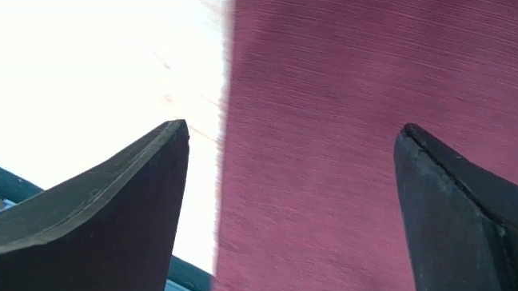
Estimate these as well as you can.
(1) Determine the left-right offset of the cloth at (x=505, y=6) from the fingertips. A rough figure will do. Tell me briefly.
Solution: Approximately 7 centimeters right.
(2) how far forward must the claw go to be level with the cloth at (x=505, y=6)
A rough figure will do. Tell me briefly.
Solution: 4 centimeters or so.
